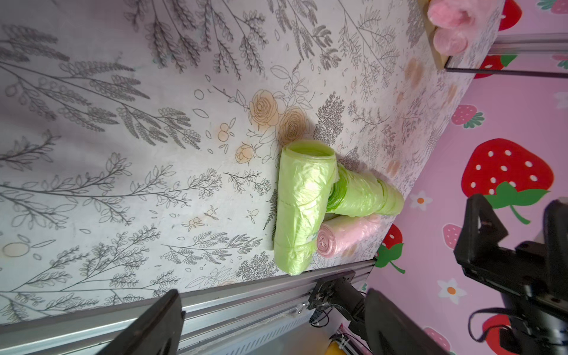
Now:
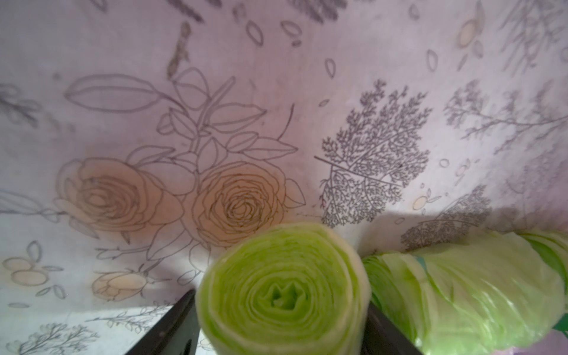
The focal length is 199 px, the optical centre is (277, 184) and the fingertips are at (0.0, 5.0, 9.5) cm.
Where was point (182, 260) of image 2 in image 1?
[268, 147]
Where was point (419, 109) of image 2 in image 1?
[342, 105]
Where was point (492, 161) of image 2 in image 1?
[359, 135]
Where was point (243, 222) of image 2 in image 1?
[291, 134]
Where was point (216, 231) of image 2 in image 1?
[282, 136]
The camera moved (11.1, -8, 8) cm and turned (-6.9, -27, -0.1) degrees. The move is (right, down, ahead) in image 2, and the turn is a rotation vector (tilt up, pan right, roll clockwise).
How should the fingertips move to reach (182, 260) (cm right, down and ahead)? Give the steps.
Match in image 1: (268, 147)
Lens distortion: small
With the camera's turn undone = (268, 147) rotated by (6.9, 27, 0.1) degrees = (369, 116)
Shift in x = 369 - 182 = 187 px
Pixels from centre = 369 - 277 = 92 px
Depth = (focal length * move right - pixels from centre * move ahead) / shift = (199 * 11.1 - 92 * 8) / 187 = (2208.9 - 736) / 187 = 1472.9 / 187 = 7.9 cm
Right of the camera ≈ -3.7 cm
Down from the camera ≈ 2.8 cm
From the fingertips = (right, down, depth) - fingertips = (-3.7, 2.8, 7.9) - (0.0, 5.0, 9.5) = (-3.7, -2.2, -1.6) cm
Between the fingers? no
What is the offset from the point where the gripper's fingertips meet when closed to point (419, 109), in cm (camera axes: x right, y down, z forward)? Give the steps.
Match in image 1: (342, 105)
Lens distortion: small
With the camera's turn undone = (342, 105) rotated by (6.9, 27, 0.1) degrees = (489, 40)
Shift in x = 489 - 419 = 70 px
Pixels from centre = 489 - 277 = 212 px
Depth = (focal length * move right - pixels from centre * move ahead) / shift = (199 * 11.1 - 212 * 8) / 70 = (2208.9 - 1696) / 70 = 512.9 / 70 = 7.3 cm
Right of the camera = (x - centre x) * depth / focal length = (419 - 277) * 7.3 / 199 = 5.2 cm
Down from the camera = (y - centre y) * depth / focal length = (109 - 184) * 7.3 / 199 = -2.8 cm
From the fingertips = (right, down, depth) - fingertips = (5.2, -2.8, 7.3) - (0.0, 5.0, 9.5) = (5.2, -7.8, -2.2) cm
Between the fingers? no
